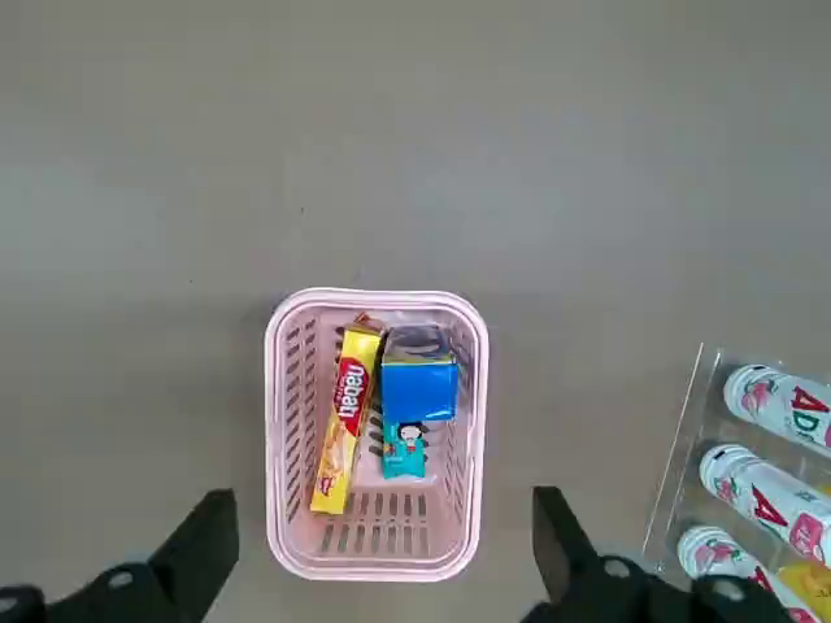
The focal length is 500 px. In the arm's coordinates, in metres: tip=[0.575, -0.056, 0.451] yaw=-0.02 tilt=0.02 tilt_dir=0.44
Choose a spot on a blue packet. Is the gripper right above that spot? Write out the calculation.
Blue packet: at (420, 377)
Where the gripper would land: (405, 319)
Offset right in the picture ≈ 0.014 m
Offset up in the picture ≈ -0.030 m
Picture right, in the arm's axes = (cos(yaw), sin(yaw)) = (cos(-0.02), sin(-0.02)) = (1.000, -0.020)
Picture up, in the arm's axes = (-sin(yaw), cos(yaw)) = (0.020, 1.000)
Move = offset right × picture right + offset up × picture up = 0.014 × (1.000, -0.020) + (-0.030) × (0.020, 1.000) = (0.013, -0.030) m
Target = tip + move = (0.575, -0.056) + (0.013, -0.030) = (0.588, -0.086) m
Distance to move = √(0.013² + (-0.030)²) = 0.033 m
Lined up (within 0.02 m)? 0.033 ≥ 0.02, so no
